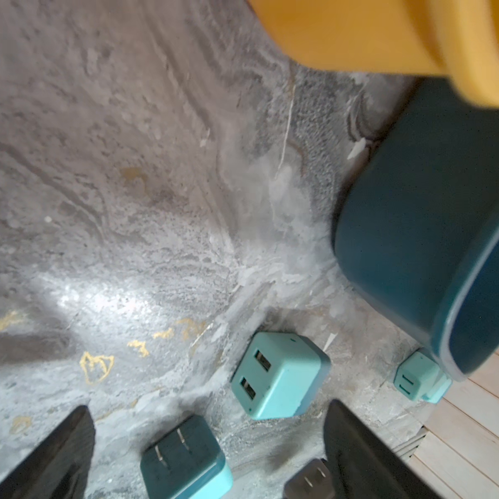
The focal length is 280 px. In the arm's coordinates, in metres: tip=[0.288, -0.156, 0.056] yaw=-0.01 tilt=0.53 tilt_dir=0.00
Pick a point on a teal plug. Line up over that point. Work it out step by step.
Teal plug: at (422, 381)
Going straight down, the gripper lands at: (163, 336)
Offset right in the image ≈ 0.273 m
Offset up in the image ≈ -0.161 m
Image right, in the arm's axes = (cos(yaw), sin(yaw)) = (cos(-0.01), sin(-0.01)) = (1.000, -0.010)
Image up, in the arm's axes = (-sin(yaw), cos(yaw)) = (0.010, 1.000)
Move = offset right × image right + offset up × image up = 0.273 × (1.000, -0.010) + (-0.161) × (0.010, 1.000) = (0.271, -0.164) m
Goal = tip + move = (0.288, -0.156) + (0.271, -0.164) = (0.559, -0.320) m
Distance to move = √(0.271² + (-0.164)²) = 0.317 m
Lined up before moving (within 0.02 m)? 0.317 ≥ 0.02, so no
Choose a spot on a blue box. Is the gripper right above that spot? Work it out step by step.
Blue box: at (283, 368)
Going straight down, the gripper lands at: (163, 336)
Offset right in the image ≈ 0.053 m
Offset up in the image ≈ -0.024 m
Image right, in the arm's axes = (cos(yaw), sin(yaw)) = (cos(-0.01), sin(-0.01)) = (1.000, -0.010)
Image up, in the arm's axes = (-sin(yaw), cos(yaw)) = (0.010, 1.000)
Move = offset right × image right + offset up × image up = 0.053 × (1.000, -0.010) + (-0.024) × (0.010, 1.000) = (0.053, -0.025) m
Goal = tip + move = (0.288, -0.156) + (0.053, -0.025) = (0.341, -0.181) m
Distance to move = √(0.053² + (-0.025)²) = 0.059 m
Lined up (within 0.02 m)? 0.059 ≥ 0.02, so no
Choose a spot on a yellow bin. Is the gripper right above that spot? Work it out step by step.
Yellow bin: at (347, 32)
Going straight down, the gripper lands at: (163, 336)
Offset right in the image ≈ 0.036 m
Offset up in the image ≈ 0.102 m
Image right, in the arm's axes = (cos(yaw), sin(yaw)) = (cos(-0.01), sin(-0.01)) = (1.000, -0.010)
Image up, in the arm's axes = (-sin(yaw), cos(yaw)) = (0.010, 1.000)
Move = offset right × image right + offset up × image up = 0.036 × (1.000, -0.010) + 0.102 × (0.010, 1.000) = (0.037, 0.102) m
Goal = tip + move = (0.288, -0.156) + (0.037, 0.102) = (0.325, -0.054) m
Distance to move = √(0.037² + 0.102²) = 0.109 m
Lined up (within 0.02 m)? 0.109 ≥ 0.02, so no
